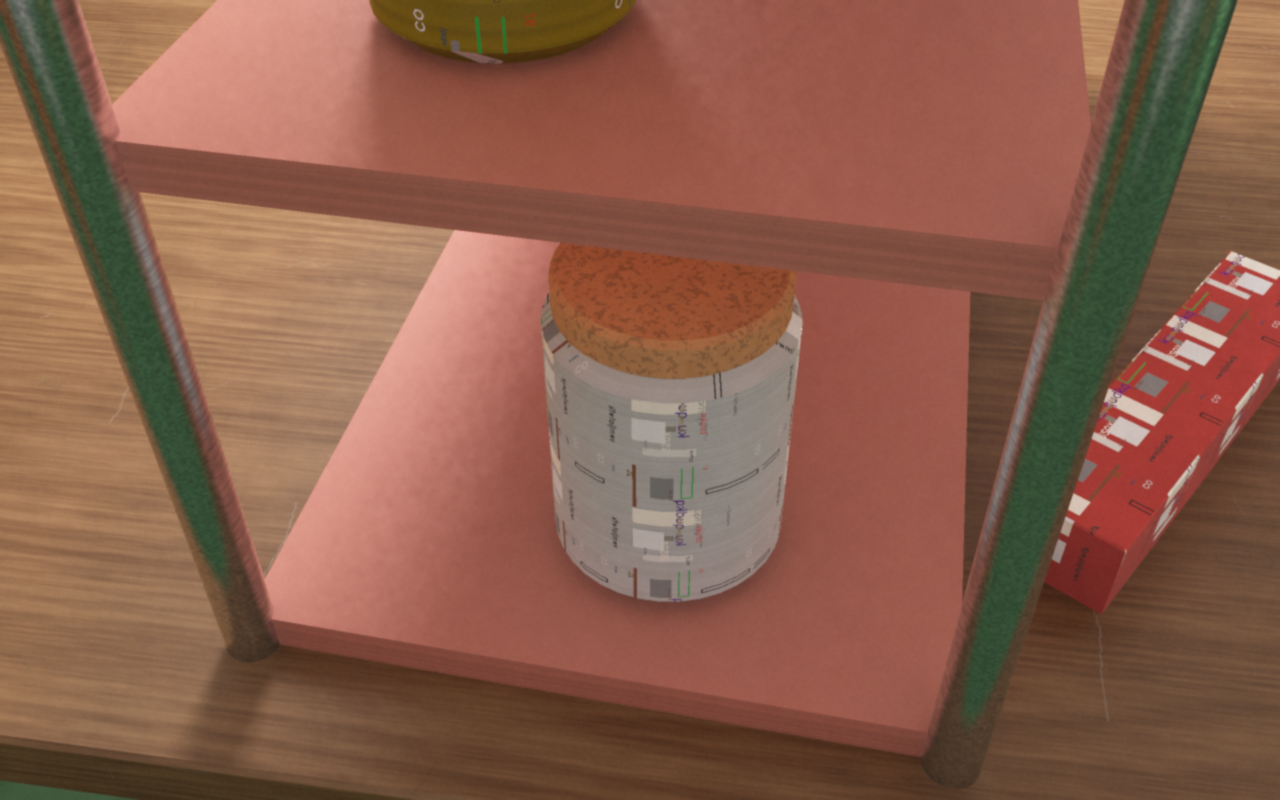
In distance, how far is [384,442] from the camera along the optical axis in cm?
51.0

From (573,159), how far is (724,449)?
0.123 metres

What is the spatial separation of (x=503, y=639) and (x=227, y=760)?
0.099m

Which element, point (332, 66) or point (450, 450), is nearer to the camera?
point (332, 66)

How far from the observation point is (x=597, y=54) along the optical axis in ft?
1.137

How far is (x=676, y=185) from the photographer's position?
0.299 m

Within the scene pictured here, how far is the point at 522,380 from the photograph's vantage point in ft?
1.763

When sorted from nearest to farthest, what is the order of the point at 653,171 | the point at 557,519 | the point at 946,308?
the point at 653,171
the point at 557,519
the point at 946,308

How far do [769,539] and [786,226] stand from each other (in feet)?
0.600

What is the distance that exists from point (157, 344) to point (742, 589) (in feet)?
0.709

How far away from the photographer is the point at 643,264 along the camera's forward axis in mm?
396

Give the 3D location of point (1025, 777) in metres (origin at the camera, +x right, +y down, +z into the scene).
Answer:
(0.126, 0.124, 0.415)

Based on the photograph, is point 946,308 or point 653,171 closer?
point 653,171

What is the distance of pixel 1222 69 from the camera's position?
764 mm

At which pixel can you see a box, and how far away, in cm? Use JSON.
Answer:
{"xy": [1169, 426], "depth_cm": 48.4}

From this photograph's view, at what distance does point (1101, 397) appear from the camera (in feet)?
0.976

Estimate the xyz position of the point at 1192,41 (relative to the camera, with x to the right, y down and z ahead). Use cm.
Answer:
(10.2, -6.6, 23.4)

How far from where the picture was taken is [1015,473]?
0.318 meters
